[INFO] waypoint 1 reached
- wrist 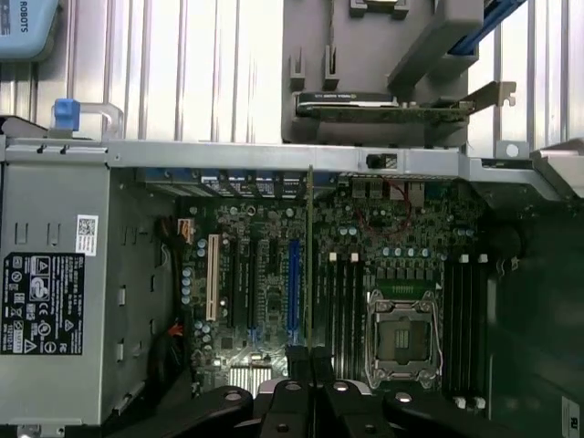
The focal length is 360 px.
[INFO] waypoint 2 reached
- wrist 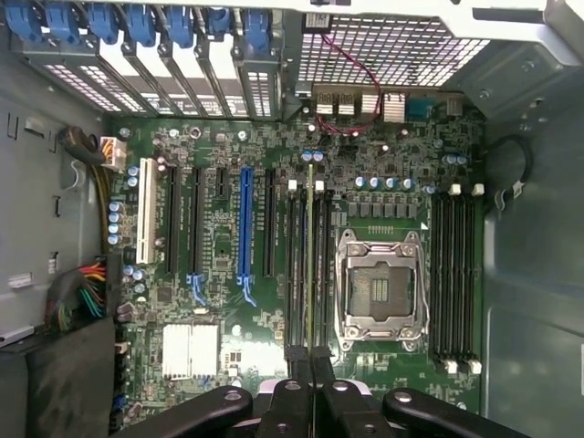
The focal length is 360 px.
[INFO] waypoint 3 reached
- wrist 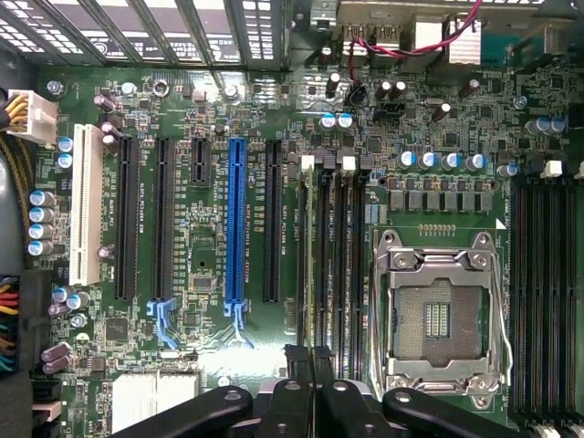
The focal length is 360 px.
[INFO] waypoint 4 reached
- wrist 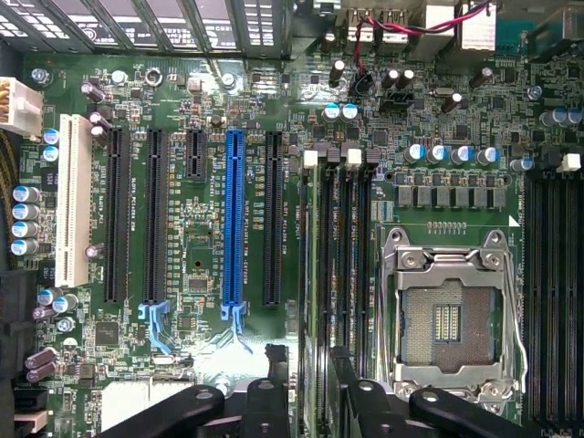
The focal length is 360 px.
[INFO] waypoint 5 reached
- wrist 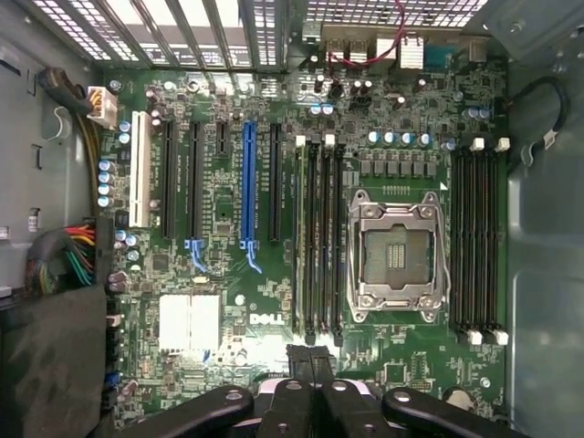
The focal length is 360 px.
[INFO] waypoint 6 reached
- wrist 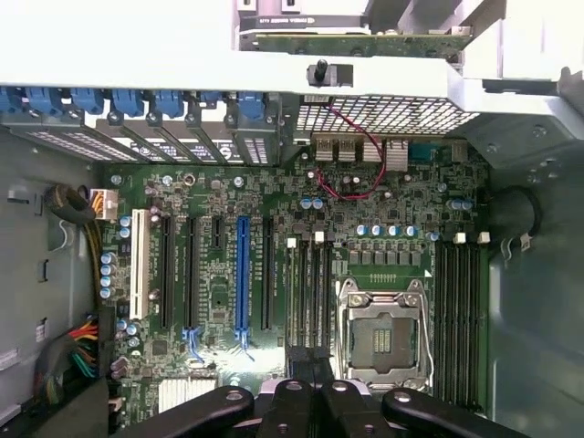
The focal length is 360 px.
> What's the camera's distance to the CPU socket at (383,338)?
29.8 cm
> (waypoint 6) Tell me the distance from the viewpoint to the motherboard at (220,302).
29.6 cm
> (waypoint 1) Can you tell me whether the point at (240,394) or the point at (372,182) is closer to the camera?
The point at (240,394)
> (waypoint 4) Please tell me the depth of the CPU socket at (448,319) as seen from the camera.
19.5 cm
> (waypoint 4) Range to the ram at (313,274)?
19.1 cm
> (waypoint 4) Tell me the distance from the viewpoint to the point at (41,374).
18.1 cm
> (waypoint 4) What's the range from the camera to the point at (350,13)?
18.1 cm
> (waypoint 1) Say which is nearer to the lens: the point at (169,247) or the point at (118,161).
The point at (118,161)
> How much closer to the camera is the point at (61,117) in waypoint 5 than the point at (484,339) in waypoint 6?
6.8 cm
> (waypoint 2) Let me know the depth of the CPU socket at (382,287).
30.8 cm
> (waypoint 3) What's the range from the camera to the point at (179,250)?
20.6 cm
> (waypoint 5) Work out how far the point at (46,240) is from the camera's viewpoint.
21.4 cm
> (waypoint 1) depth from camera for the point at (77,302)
22.6 cm
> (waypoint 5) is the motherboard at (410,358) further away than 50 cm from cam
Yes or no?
No
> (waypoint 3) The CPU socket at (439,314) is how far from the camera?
20.7 cm
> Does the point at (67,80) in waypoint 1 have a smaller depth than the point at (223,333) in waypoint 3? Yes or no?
No
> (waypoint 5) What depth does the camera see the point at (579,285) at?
22.2 cm
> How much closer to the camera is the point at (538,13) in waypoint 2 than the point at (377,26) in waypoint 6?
13.4 cm
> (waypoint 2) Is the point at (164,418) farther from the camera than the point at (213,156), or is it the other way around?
The point at (213,156)
